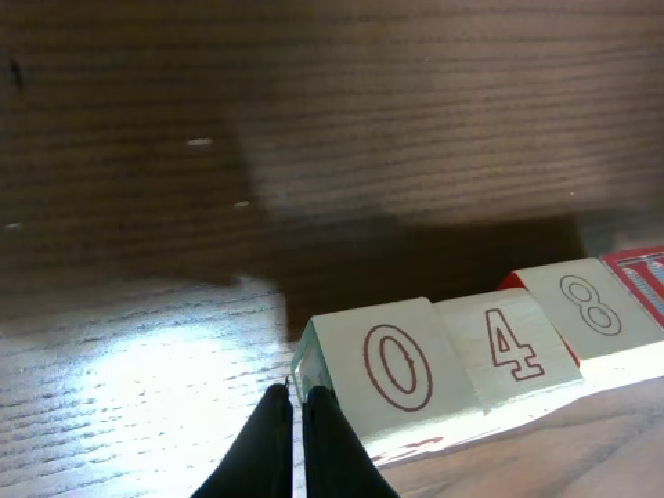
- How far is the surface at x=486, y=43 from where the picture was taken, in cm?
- 12.6 cm
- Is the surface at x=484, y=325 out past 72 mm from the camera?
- yes
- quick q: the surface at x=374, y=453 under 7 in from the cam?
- yes
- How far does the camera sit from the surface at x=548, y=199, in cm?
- 14.9 cm
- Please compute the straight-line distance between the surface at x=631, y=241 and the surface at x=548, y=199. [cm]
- 4.6 cm
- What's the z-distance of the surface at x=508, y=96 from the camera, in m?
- 0.133 m
